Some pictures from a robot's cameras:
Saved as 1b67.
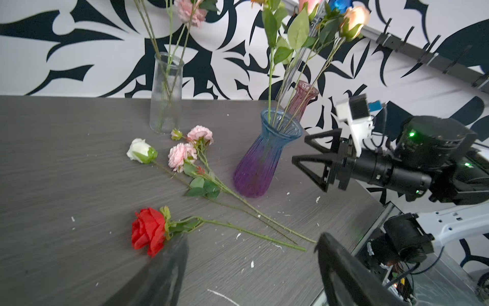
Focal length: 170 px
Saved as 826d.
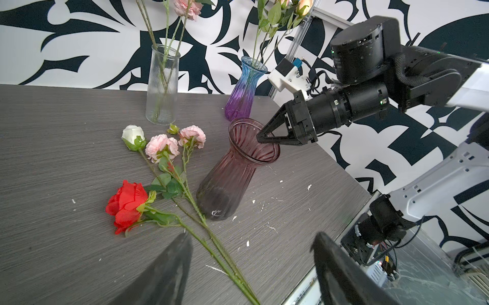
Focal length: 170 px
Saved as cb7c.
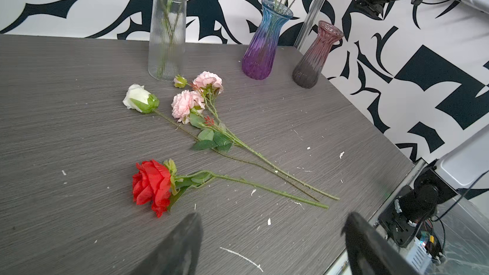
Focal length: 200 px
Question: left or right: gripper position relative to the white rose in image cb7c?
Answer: right

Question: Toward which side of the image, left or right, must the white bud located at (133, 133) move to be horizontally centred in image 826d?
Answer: right

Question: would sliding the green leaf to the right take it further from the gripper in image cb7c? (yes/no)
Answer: no

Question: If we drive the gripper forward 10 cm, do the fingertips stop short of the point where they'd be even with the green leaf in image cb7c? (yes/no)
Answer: yes

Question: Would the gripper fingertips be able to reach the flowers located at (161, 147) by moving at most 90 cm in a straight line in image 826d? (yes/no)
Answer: yes

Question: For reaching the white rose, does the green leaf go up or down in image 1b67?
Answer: down

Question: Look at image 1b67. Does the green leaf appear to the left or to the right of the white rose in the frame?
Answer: right

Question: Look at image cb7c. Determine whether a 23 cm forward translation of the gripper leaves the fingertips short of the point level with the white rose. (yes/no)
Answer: yes

